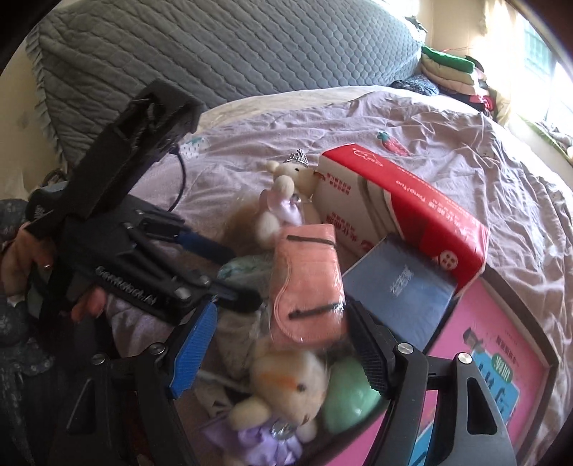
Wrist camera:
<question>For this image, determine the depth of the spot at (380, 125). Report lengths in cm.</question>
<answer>Approx. 41 cm.</answer>
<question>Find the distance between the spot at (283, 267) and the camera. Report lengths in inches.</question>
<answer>Approx. 5 in.</answer>
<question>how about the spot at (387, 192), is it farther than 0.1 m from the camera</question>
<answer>Yes.</answer>
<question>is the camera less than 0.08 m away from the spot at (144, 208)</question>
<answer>No.</answer>
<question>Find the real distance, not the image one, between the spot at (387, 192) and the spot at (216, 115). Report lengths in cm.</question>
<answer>Approx. 47 cm.</answer>
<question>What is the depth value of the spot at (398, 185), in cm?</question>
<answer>Approx. 17 cm.</answer>
